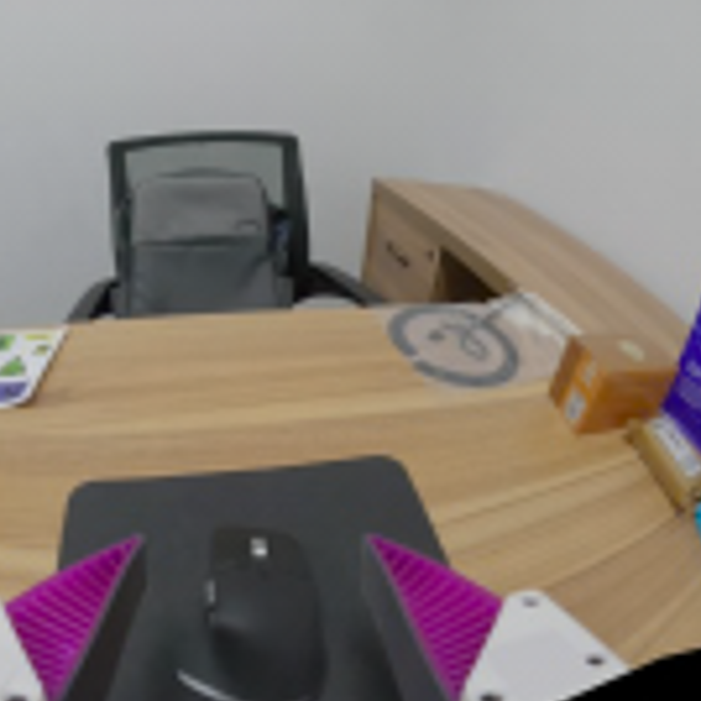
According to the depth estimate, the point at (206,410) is 0.37 m from the camera.
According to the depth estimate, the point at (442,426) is 0.40 m from the camera.
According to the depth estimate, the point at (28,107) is 1.07 m from the camera.
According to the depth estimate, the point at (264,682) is 0.18 m from the camera.
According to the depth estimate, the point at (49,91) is 1.07 m from the camera.
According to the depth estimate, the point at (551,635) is 0.08 m from the camera.
